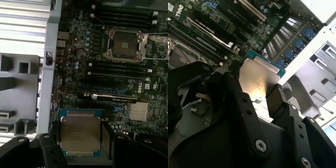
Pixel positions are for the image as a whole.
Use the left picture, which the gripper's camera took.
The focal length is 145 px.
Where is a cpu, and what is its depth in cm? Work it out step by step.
Location: (80, 134)
Edge pixels: (80, 155), (81, 109)
Size in the image = √((81 − 80)² + (155 − 109)²) = 46 px
True size ≈ 5.0 cm
Depth = focal length × true size ÷ size in the image = 145 × 5.0 ÷ 46 = 15.8 cm
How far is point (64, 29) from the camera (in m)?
0.347
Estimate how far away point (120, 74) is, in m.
0.353
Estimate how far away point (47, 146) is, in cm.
9.7
